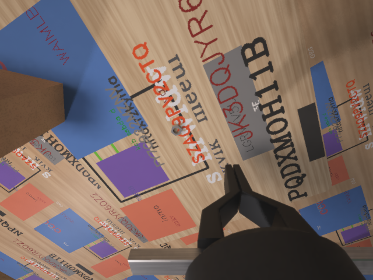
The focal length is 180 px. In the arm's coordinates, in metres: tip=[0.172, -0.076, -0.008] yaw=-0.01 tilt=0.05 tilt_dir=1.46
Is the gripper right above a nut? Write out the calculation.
Nut: at (176, 132)
Spot straight below the gripper: (220, 142)
Gap right in the image ≈ -0.044 m
Gap up in the image ≈ 0.014 m
Image right, in the arm's axes = (cos(yaw), sin(yaw)) = (cos(-0.01), sin(-0.01)) = (1.000, -0.010)
Image up, in the arm's axes = (-sin(yaw), cos(yaw)) = (0.010, 1.000)
Move = gap right · image right + gap up · image up = -0.044 · (1.000, -0.010) + 0.014 · (0.010, 1.000) = (-0.044, 0.014) m
New position = tip + move = (0.172, -0.076) + (-0.044, 0.014) = (0.128, -0.062) m
Distance to move = √((-0.044)² + 0.014²) = 0.046 m
Lined up (within 0.02 m)? 0.046 ≥ 0.02, so no
